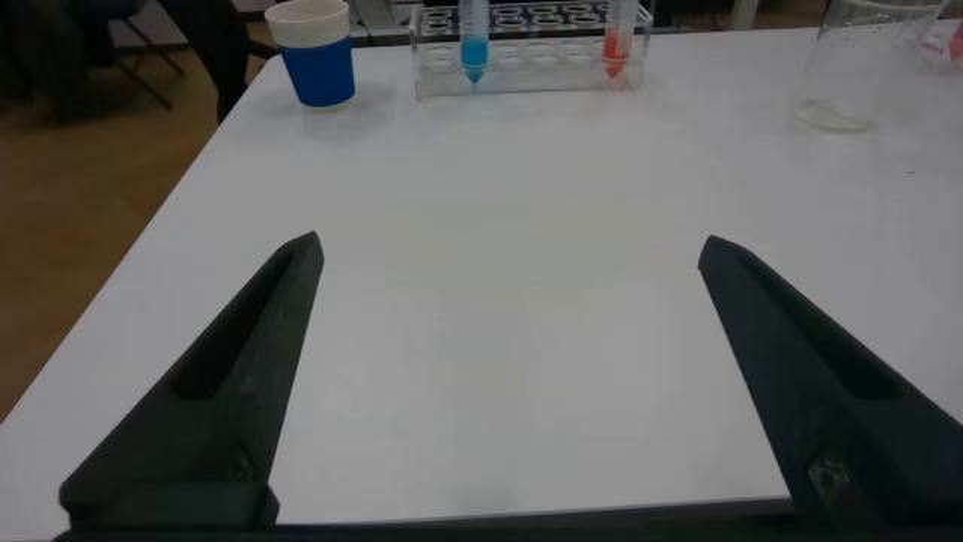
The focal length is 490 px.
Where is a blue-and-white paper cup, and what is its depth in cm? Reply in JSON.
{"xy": [309, 24], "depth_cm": 43.3}
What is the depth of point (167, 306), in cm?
31.1
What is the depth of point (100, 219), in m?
1.601
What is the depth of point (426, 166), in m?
0.420
